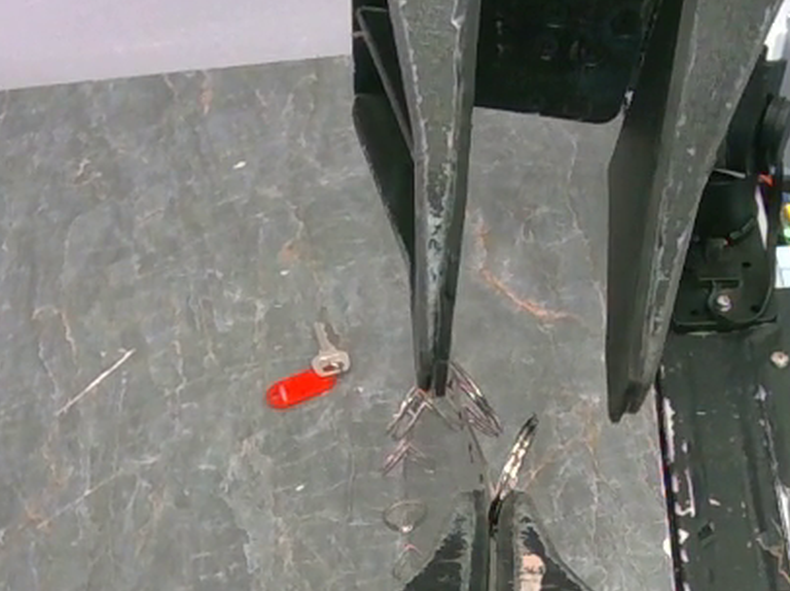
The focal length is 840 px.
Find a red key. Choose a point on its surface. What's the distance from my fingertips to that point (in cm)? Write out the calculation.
Where the fingertips would meet: pixel (494, 512), depth ≈ 14.9 cm
Red key: pixel (306, 385), depth ≈ 56.8 cm
Forward = object depth − fingertip depth = 56.8 − 14.9 = 41.9 cm
Right of the fingertips ≈ -13.2 cm
Down from the fingertips ≈ -3.3 cm
Straight-line distance = √(forward² + right² + down²) = √(41.9² + (-13.2)² + (-3.3)²) = 44.1 cm
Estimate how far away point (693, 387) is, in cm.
53.5
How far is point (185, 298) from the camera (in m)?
0.630
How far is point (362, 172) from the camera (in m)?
0.689
